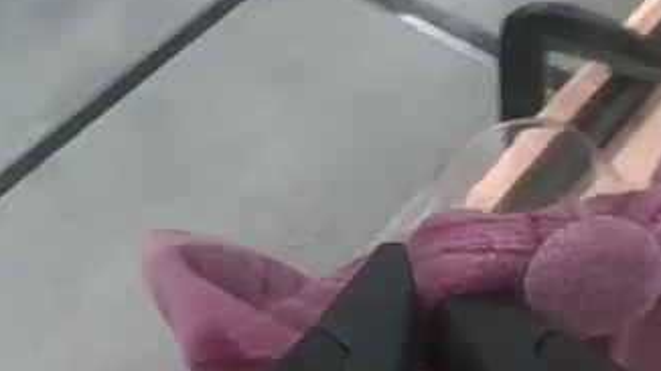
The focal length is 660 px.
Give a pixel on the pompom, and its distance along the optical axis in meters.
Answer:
(597, 278), 0.087 meters

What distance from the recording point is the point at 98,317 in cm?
141.0

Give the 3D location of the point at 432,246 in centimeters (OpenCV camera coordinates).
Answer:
(1.6, 0.9, 9.9)

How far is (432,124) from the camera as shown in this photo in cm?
146.6

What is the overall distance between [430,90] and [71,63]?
106.5 cm

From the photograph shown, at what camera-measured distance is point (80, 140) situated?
172.7cm

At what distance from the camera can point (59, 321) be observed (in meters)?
1.429

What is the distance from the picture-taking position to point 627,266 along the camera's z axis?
8.7 cm

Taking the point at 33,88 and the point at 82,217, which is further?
the point at 33,88

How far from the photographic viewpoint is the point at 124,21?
196.9 cm

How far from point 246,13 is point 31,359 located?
1041 millimetres

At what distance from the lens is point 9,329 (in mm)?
1450

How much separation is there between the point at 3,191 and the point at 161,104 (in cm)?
45.2

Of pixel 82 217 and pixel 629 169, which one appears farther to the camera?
pixel 82 217

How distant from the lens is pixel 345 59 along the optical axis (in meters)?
1.651

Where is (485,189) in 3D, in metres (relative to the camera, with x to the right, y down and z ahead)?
(0.084, 0.002, 0.352)

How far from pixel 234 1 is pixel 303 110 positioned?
0.524 metres

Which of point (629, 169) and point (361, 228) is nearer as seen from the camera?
point (629, 169)
